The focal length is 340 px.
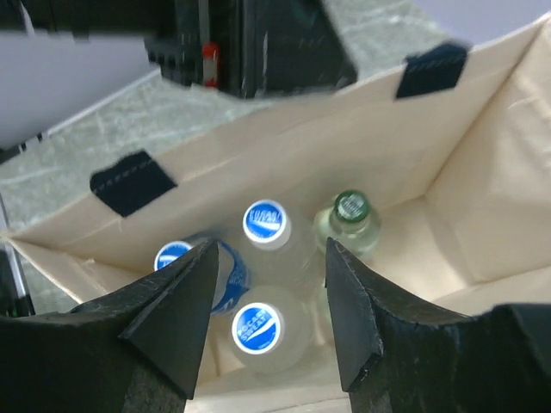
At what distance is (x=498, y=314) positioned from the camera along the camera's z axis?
0.109 feet

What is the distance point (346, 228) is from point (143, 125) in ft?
1.28

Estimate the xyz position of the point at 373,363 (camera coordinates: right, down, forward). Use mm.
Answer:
(18, 32, 67)

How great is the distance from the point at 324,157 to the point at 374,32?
1.212 feet

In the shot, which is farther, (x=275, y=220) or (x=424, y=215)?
(x=424, y=215)

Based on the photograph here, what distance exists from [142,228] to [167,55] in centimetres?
11.2

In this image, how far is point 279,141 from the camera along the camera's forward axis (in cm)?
22.5

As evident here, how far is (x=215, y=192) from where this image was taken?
9.36 inches

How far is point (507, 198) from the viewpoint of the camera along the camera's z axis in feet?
0.81

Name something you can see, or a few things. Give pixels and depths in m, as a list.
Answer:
- green cap (350, 208): 0.259 m

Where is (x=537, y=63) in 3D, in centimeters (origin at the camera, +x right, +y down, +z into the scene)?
(14.8, -8.2, 19.4)

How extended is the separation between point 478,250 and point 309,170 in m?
0.19

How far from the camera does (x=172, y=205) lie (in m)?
0.22

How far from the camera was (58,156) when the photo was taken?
0.52 meters

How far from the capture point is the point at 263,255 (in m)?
0.25

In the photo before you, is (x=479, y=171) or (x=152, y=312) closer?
(x=152, y=312)

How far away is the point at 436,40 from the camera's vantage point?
0.51 metres

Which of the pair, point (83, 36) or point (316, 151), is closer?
point (83, 36)
